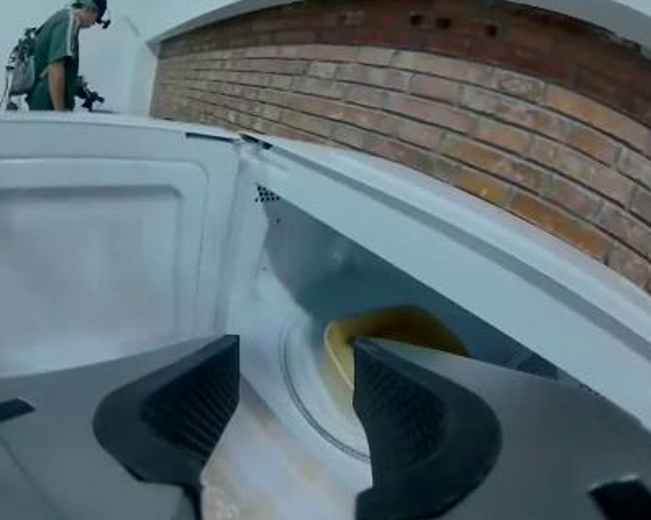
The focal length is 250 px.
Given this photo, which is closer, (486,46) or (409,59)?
(486,46)

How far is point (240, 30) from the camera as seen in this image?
2.586 feet

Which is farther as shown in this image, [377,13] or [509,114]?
[377,13]

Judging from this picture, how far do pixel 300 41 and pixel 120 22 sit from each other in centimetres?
198.6

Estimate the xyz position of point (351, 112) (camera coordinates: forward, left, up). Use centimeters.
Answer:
(61.3, -8.0, 40.7)

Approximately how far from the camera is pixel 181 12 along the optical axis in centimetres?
82.1

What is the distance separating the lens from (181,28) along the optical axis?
0.941 metres

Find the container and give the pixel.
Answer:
[397, 332]

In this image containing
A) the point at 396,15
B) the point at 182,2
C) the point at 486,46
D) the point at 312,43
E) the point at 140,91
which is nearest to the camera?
the point at 486,46

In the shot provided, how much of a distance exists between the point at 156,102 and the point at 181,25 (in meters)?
0.903

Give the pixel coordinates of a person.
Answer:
[64,53]

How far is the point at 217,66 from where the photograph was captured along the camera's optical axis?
938 millimetres

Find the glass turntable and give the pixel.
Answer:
(302, 399)

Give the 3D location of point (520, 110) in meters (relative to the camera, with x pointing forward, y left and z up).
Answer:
(0.386, -0.415, 0.285)

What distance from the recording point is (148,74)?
4.748 ft

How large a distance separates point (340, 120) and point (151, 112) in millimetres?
2062

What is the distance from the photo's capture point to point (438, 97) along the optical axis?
18.69 inches

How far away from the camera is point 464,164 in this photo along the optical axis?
1.603 ft

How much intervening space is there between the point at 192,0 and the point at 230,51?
43.4 cm

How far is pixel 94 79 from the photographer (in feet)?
3.864
